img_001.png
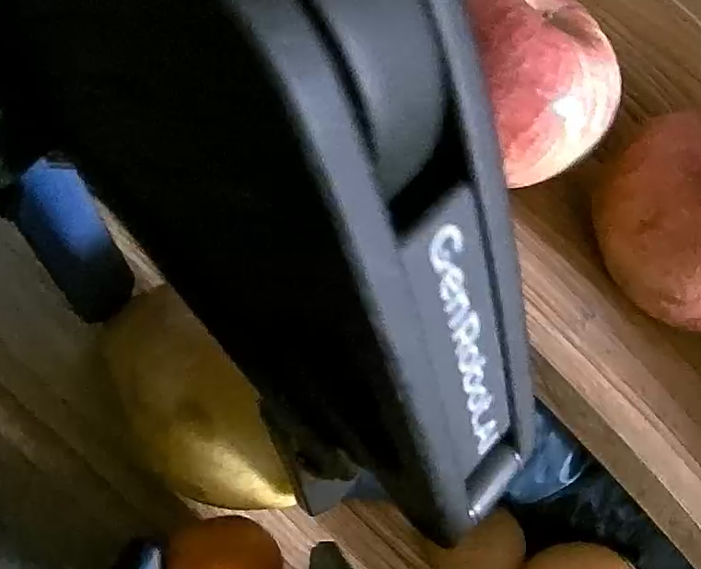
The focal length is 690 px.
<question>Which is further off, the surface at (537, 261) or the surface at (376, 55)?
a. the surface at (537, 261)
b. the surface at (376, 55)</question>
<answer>a</answer>
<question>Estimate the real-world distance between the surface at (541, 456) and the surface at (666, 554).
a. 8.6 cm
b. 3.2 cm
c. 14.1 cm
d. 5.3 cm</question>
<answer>d</answer>
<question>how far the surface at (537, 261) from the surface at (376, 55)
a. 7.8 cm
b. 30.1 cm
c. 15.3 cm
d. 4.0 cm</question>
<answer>c</answer>
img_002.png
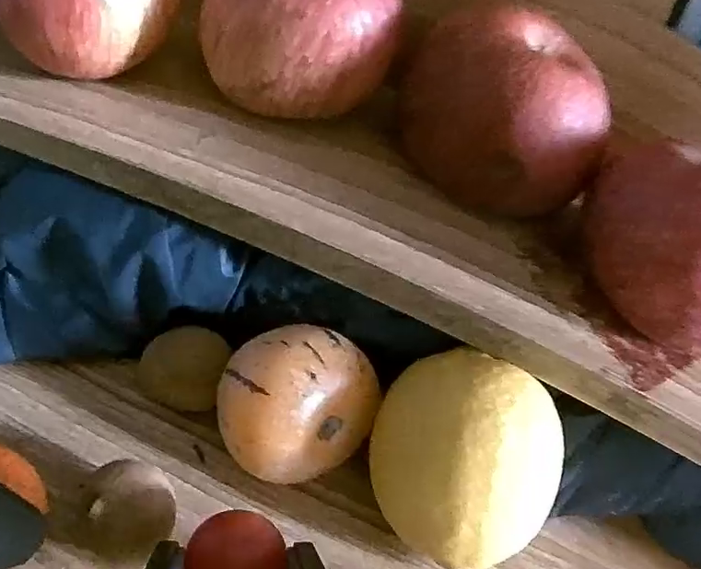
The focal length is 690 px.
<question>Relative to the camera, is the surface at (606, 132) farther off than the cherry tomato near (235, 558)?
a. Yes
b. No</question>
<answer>a</answer>
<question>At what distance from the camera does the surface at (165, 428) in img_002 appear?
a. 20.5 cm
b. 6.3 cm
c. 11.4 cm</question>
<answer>a</answer>
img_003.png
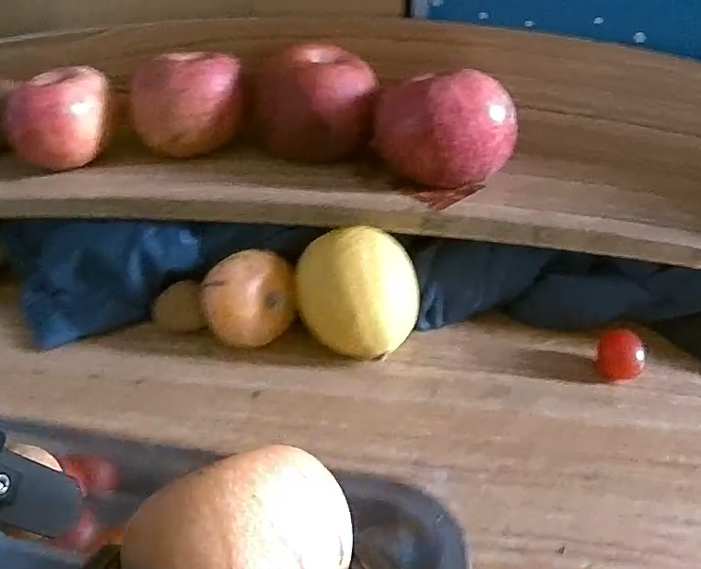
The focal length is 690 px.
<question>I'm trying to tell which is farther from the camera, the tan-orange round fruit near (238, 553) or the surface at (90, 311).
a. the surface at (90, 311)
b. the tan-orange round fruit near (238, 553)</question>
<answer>a</answer>
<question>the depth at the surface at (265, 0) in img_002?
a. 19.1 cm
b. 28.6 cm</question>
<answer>a</answer>
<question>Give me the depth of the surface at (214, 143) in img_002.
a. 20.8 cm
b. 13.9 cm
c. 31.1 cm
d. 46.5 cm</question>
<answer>a</answer>
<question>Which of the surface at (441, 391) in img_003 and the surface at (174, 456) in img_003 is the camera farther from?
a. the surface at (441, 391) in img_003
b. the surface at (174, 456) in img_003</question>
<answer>a</answer>
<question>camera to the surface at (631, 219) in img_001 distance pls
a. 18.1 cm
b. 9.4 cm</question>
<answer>a</answer>
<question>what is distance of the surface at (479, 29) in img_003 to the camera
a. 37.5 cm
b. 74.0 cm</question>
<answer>a</answer>
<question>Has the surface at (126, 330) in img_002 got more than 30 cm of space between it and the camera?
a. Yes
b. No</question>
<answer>b</answer>
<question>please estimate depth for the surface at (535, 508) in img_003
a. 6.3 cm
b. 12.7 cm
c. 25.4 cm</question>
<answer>c</answer>
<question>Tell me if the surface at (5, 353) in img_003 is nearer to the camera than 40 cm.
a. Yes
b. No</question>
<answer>a</answer>
